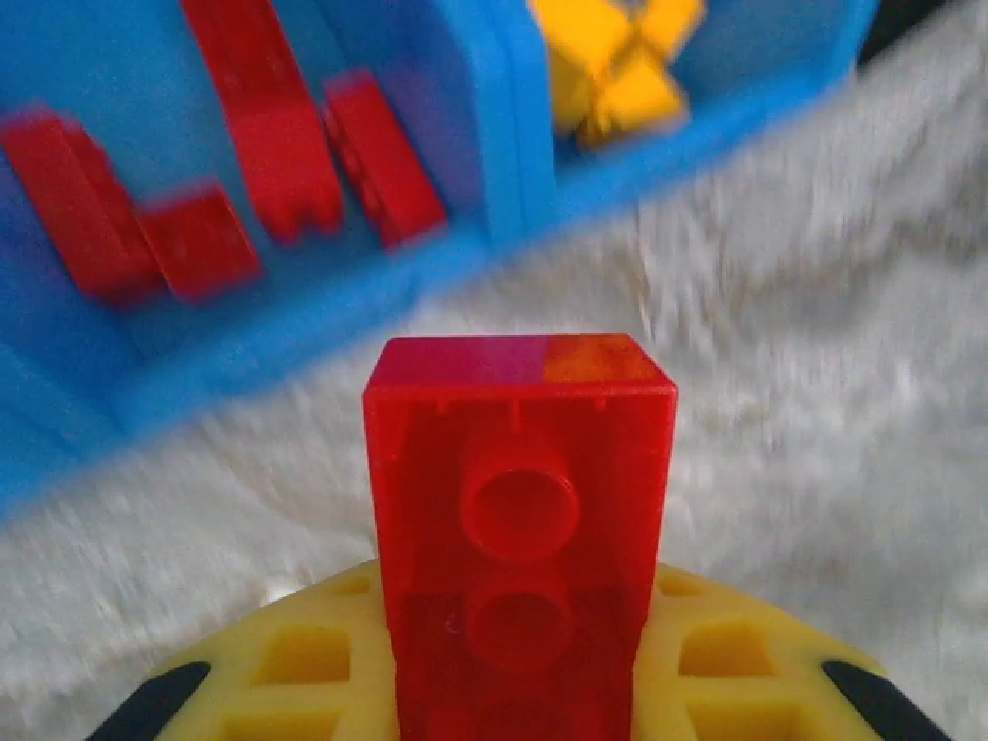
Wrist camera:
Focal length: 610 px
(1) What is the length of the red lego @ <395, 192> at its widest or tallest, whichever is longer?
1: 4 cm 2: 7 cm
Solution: 2
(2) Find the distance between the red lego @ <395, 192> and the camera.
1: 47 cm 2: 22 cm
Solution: 2
